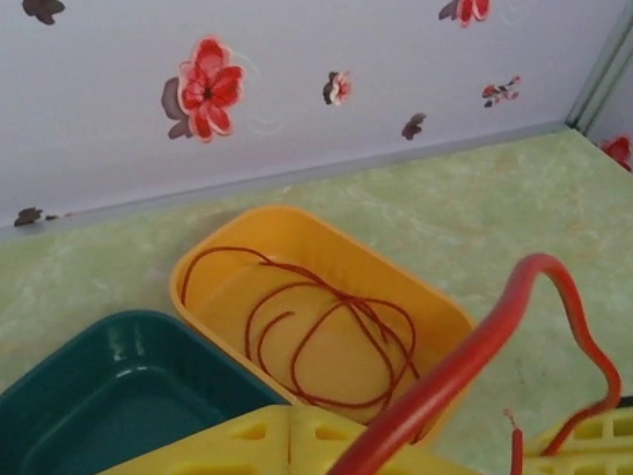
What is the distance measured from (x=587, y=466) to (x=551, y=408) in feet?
1.028

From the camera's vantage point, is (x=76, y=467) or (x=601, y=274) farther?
(x=601, y=274)

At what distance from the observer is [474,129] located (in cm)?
77.7

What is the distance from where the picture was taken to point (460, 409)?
0.458m

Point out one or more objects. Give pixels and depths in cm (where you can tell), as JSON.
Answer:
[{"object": "orange bin", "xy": [257, 215], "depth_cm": 50.0}, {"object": "red wire", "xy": [447, 376]}]

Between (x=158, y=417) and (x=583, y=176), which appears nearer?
(x=158, y=417)

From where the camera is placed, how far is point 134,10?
0.462m

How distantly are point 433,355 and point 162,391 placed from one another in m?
0.235

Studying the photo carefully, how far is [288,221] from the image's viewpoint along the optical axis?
0.513 meters

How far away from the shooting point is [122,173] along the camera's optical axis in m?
0.570

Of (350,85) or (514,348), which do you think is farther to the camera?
(350,85)

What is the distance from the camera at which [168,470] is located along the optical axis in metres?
0.067

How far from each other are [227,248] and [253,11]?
23.5 cm

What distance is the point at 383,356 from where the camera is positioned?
47.9cm

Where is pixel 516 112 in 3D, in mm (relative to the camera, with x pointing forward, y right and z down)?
(794, 292, -183)

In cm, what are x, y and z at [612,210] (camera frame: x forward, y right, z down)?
(68.3, 36.9, -3.4)

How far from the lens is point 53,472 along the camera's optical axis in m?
0.368

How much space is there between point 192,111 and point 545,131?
1.791 ft
